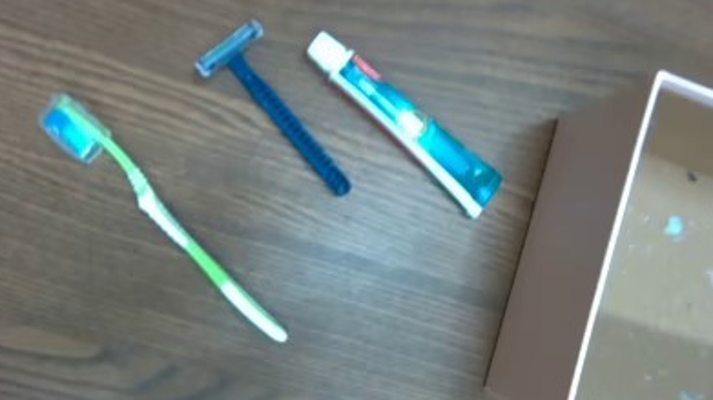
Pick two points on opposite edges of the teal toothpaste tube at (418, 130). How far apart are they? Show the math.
Real span ≈ 14.5 cm
Edges: (320, 33), (490, 201)
Span in pixels = √((490 - 320)² + (201 - 33)²) = 239 px
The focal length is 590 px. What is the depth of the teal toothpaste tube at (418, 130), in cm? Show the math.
Distance = focal length · real span / span in pixels = 590 · 14.5 / 239 = 35.8 cm
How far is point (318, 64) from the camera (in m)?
0.35
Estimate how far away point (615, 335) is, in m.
0.40
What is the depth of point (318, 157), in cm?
35.5
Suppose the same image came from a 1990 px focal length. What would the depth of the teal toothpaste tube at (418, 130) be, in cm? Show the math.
Distance = focal length · real span / span in pixels = 1990 · 14.5 / 239 = 120.7 cm
